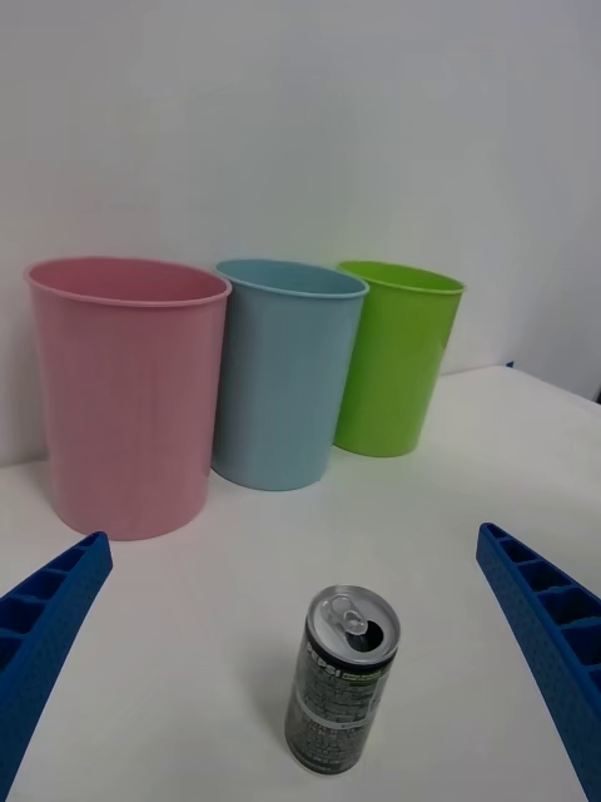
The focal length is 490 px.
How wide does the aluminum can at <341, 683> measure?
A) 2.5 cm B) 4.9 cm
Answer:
B
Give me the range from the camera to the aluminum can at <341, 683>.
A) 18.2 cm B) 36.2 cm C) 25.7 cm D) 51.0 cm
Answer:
C
